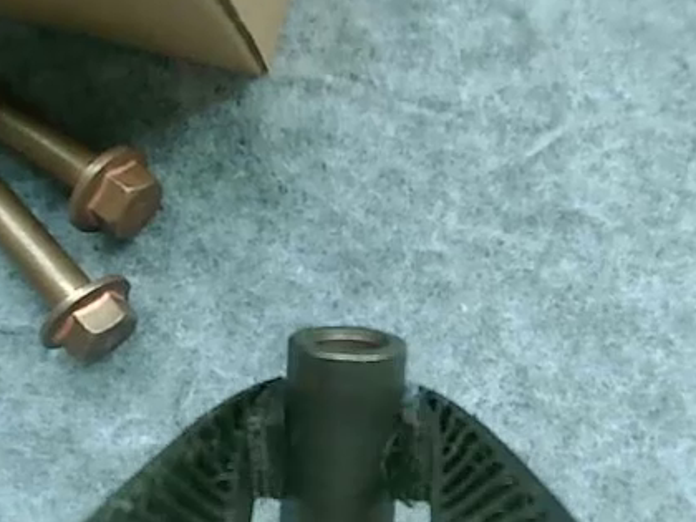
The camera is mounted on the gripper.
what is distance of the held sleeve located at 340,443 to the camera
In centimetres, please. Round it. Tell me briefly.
Looks like 11 cm.
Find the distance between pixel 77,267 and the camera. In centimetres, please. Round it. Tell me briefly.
Around 16 cm.
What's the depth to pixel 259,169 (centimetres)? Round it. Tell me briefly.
About 17 cm.
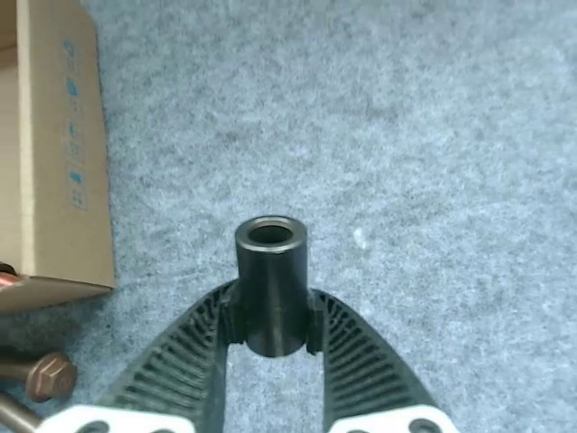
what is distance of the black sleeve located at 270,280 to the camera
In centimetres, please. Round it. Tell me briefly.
Looks like 10 cm.
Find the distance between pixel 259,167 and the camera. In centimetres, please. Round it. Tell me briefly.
Around 19 cm.
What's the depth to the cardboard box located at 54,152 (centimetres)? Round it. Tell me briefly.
About 16 cm.
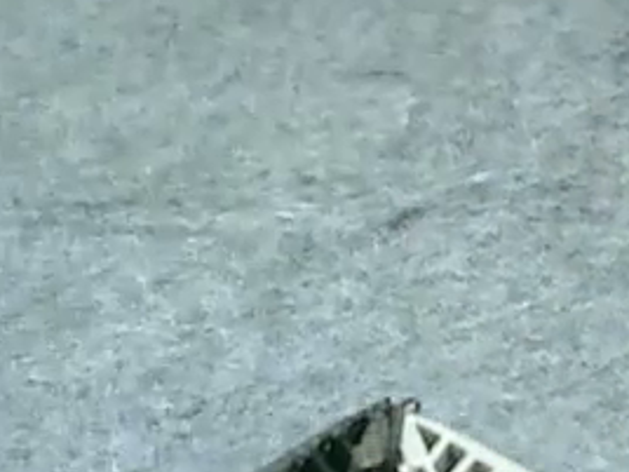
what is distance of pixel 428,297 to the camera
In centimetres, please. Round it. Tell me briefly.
Looks like 20 cm.
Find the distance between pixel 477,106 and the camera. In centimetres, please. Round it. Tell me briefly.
Around 22 cm.
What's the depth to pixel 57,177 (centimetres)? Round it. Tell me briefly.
About 25 cm.
